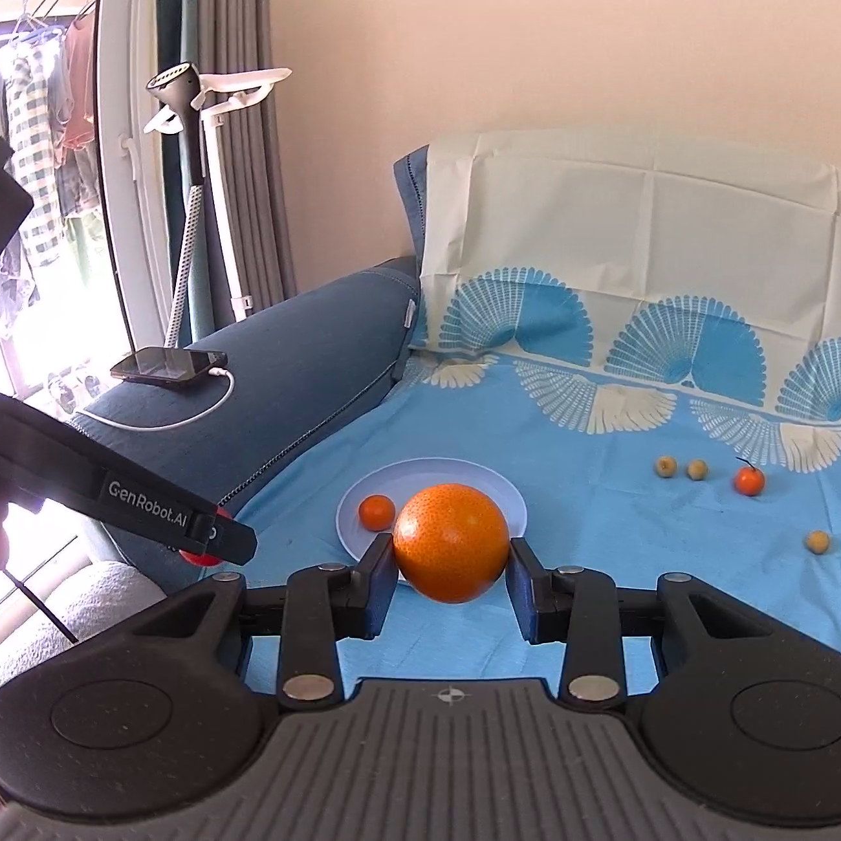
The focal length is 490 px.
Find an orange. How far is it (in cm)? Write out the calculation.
Position in the image: (449, 532)
Opposite edges: (409, 500), (492, 583)
Apparent size = √((492 − 409)² + (583 − 500)²) = 117 px
True size ≈ 3.2 cm
Distance from the camera = focal length × true size ÷ apparent size = 490 × 3.2 ÷ 117 = 13.4 cm
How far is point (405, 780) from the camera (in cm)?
4.2
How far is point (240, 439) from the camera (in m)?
0.499
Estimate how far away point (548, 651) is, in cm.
36.4
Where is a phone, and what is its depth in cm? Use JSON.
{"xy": [154, 366], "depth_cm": 48.2}
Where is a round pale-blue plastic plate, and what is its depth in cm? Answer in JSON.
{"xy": [398, 480], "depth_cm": 55.3}
